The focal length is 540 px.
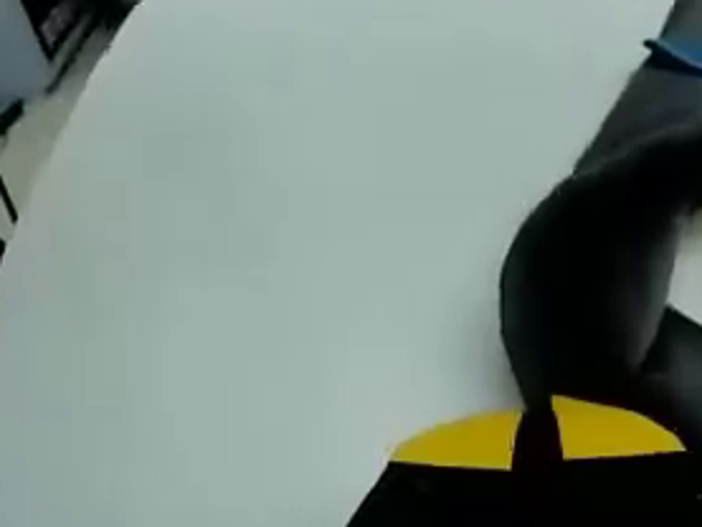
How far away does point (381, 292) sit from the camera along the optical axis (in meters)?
0.167

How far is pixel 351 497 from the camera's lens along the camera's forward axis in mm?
135

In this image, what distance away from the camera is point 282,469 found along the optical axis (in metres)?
0.143

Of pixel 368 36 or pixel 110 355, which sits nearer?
pixel 110 355

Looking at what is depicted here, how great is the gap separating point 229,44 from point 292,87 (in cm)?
6.2

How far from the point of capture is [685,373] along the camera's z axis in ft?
0.402

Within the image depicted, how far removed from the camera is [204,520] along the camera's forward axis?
0.139 meters

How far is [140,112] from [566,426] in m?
0.235

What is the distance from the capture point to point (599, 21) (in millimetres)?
226

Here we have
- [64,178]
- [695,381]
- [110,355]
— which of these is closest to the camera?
[695,381]

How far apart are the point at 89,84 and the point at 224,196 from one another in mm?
146

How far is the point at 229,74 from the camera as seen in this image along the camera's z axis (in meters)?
0.250

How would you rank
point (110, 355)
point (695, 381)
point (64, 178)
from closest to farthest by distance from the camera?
point (695, 381), point (110, 355), point (64, 178)

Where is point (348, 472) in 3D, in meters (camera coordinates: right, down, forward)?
(-0.004, 0.056, 0.139)

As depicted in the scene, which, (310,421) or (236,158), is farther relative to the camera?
(236,158)

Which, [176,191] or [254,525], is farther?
[176,191]

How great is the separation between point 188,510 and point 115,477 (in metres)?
0.029

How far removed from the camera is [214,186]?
0.208m

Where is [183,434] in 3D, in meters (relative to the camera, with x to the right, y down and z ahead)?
(-0.054, 0.052, 0.154)

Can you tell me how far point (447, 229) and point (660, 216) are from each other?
69 mm

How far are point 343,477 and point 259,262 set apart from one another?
7.7cm

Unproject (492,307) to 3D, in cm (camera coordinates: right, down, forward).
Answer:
(4.2, 1.4, 15.6)

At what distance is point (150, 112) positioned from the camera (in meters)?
0.245
